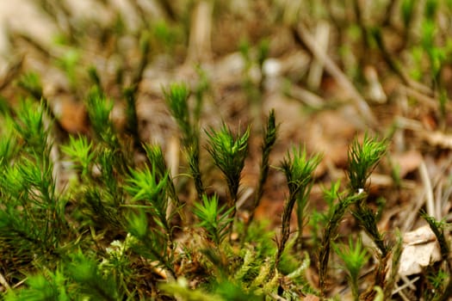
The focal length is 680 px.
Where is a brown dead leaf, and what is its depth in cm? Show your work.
Location: (418, 251)
Edges: (405, 275), (430, 229)
Apparent span = √((430 − 405)² + (275 − 229)²) = 52 px
True span ≈ 2.1 cm
Distance from the camera = focal length × true span ÷ apparent span = 680 × 2.1 ÷ 52 = 27.5 cm
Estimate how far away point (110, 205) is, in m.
0.259
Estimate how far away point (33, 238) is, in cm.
24.2
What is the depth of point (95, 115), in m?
0.270
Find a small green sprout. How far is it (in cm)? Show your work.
Location: (296, 190)
Edges: (276, 266), (304, 149)
Apparent span = √((304 − 276)² + (266 − 149)²) = 120 px
True span ≈ 4.3 cm
Distance from the camera = focal length × true span ÷ apparent span = 680 × 4.3 ÷ 120 = 24.4 cm
